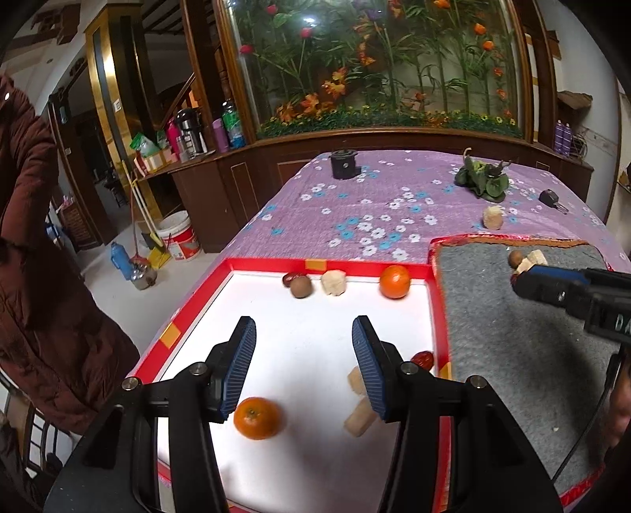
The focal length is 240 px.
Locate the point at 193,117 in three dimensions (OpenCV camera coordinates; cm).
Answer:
(-81.4, -104.5, 144.7)

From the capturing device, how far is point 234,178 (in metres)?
1.450

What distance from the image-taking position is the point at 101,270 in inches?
82.87

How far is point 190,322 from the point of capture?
0.815 ft

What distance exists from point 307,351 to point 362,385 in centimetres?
6.5

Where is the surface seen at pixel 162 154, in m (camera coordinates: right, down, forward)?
(-1.104, -0.821, 1.551)

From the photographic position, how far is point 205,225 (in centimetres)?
166.8

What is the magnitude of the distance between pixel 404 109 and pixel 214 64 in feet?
4.183

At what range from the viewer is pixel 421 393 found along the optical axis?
0.060 meters

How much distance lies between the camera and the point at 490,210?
0.967 ft

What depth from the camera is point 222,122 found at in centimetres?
127.1

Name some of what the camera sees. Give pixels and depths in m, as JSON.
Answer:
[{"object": "brown fruit", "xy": [301, 287], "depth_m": 0.264}, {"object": "red tray", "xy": [327, 263], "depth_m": 0.277}, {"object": "orange", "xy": [257, 418], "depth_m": 0.135}]

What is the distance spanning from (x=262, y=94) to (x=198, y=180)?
2.254 feet

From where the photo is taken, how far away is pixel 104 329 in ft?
1.446

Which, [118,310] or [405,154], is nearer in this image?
[405,154]

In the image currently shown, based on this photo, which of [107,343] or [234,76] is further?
[234,76]

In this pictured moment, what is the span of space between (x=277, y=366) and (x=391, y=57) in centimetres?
148.4

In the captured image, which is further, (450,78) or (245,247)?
(450,78)
